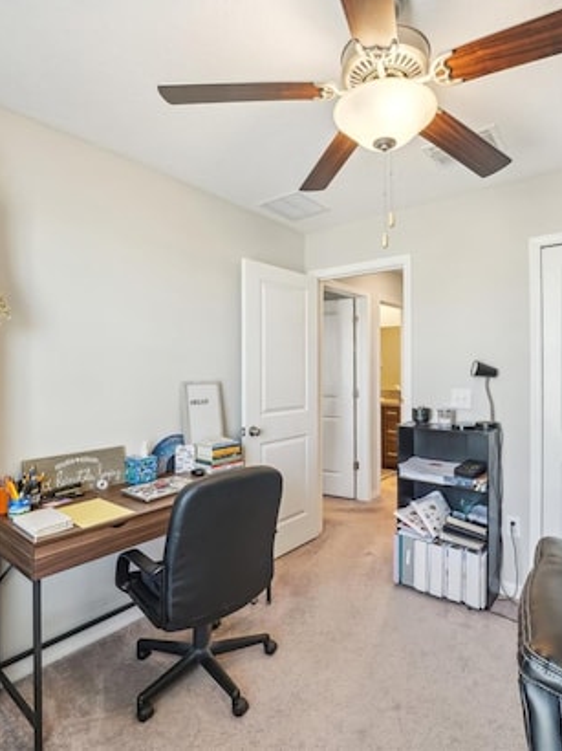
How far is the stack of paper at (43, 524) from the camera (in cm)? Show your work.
Edge pixels: (19, 530), (69, 516)
True size ≈ 20.1 cm
Apparent size = √((69 − 19)² + (530 − 516)²) = 52 px
Focal length ≈ 430 px
Distance from the camera = focal length × true size ÷ apparent size = 430 × 20.1 ÷ 52 = 166.2 cm
